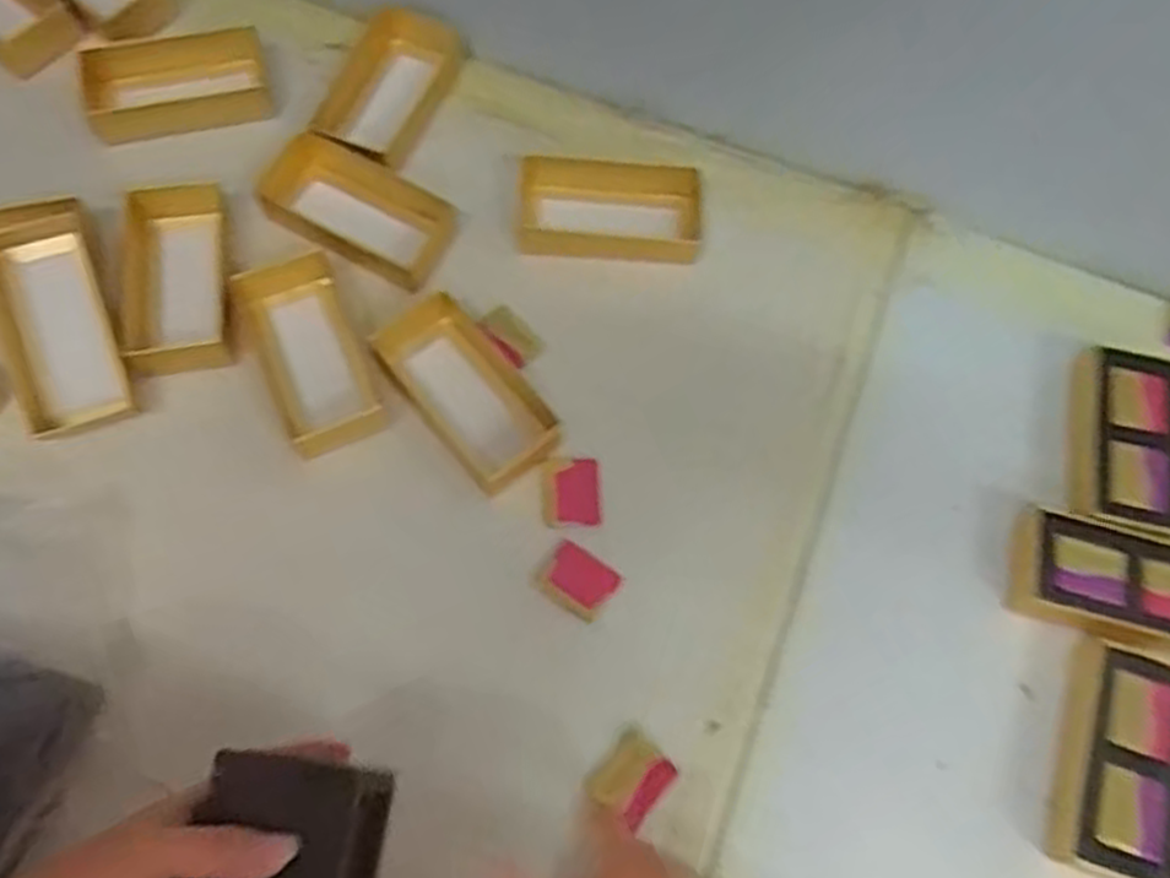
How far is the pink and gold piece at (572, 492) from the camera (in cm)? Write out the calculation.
Edges: (572, 457), (572, 525)
Real size ≈ 3.9 cm
Apparent size = 525 - 457 = 68 px
Focal length ≈ 940 px
Distance from the camera = focal length * real size / apparent size = 940 * 3.9 / 68 = 53.9 cm
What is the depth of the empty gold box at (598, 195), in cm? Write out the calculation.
Edges: (517, 203), (702, 218)
Real size ≈ 12.0 cm
Apparent size = sqrt((702 - 517)^2 + (218 - 203)^2) = 186 px
Distance from the camera = focal length * real size / apparent size = 940 * 12.0 / 186 = 60.6 cm
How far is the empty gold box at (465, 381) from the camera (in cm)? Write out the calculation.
Edges: (404, 311), (530, 469)
Real size ≈ 11.9 cm
Apparent size = sqrt((530 - 404)^2 + (469 - 311)^2) = 202 px
Distance from the camera = focal length * real size / apparent size = 940 * 11.9 / 202 = 55.4 cm
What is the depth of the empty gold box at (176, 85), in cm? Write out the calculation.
Edges: (82, 99), (267, 68)
Real size ≈ 12.6 cm
Apparent size = sqrt((267 - 82)^2 + (99 - 68)^2) = 188 px
Distance from the camera = focal length * real size / apparent size = 940 * 12.6 / 188 = 63.0 cm
